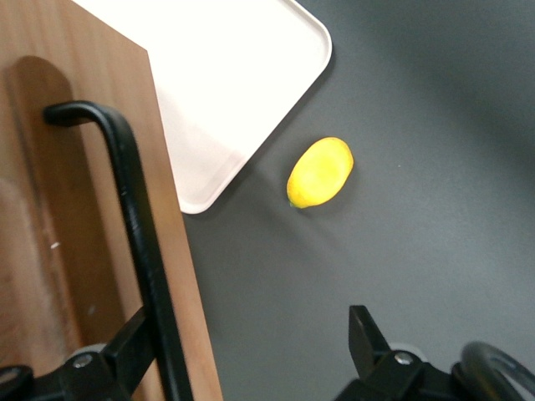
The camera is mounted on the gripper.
Please state where the yellow lemon is relative to the camera as three numbers (x, y, z) in cm, using axes x forward, y right, z down.
Answer: (33.3, 5.0, -2.9)
